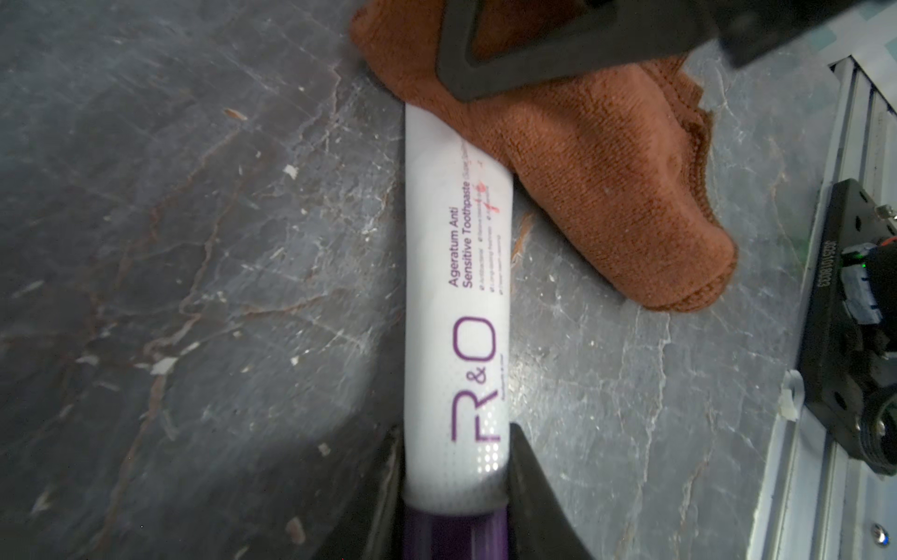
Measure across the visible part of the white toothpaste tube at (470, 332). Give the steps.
Real span ≈ 2.9 cm
Opposite edges: (406, 332), (508, 333)
Apparent span = √((508 - 406)² + (333 - 332)²) = 102 px
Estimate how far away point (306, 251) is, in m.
0.10
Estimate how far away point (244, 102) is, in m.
0.11
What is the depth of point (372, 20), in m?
0.10
